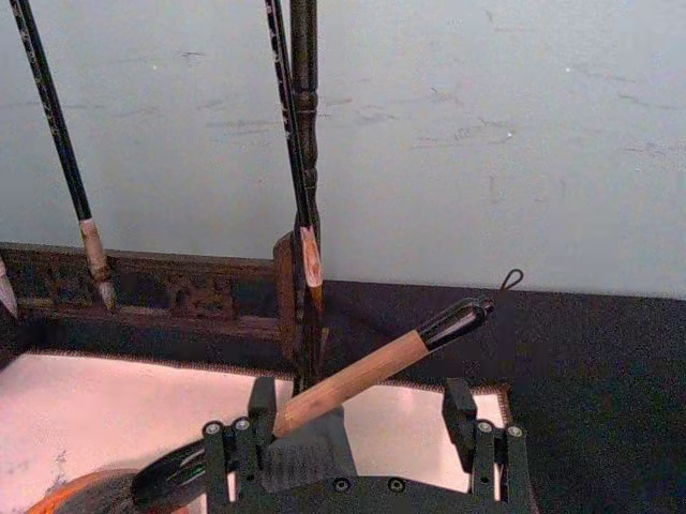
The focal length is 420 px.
**Between pixel (202, 33) and pixel (538, 271), which is further from where the shot was taken?**
pixel (538, 271)

**Check whether the distance from the camera to pixel (120, 375) exceeds 20 cm. Yes or no?**
yes

**Could you check which is nearer to the camera, pixel (259, 187) or pixel (87, 390)?**
pixel (87, 390)

**What's the z-distance of pixel (656, 85) from the camera (cm)? Number only.**
32.9

**What depth does the camera see pixel (389, 46) at (cm)? Number only.**
34.1

